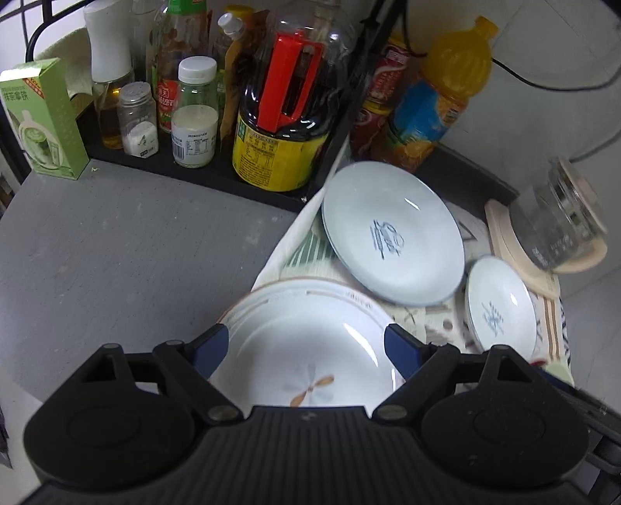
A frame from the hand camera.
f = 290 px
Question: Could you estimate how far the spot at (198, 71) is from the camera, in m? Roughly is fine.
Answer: about 0.21 meters

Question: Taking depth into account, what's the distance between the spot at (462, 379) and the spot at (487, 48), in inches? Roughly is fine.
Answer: about 14 inches

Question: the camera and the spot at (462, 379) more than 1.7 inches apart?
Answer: yes

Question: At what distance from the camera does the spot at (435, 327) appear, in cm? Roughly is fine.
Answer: about 32 centimeters

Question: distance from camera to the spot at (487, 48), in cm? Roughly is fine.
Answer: about 22 centimeters

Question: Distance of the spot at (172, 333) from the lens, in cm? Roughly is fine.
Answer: about 24 centimeters

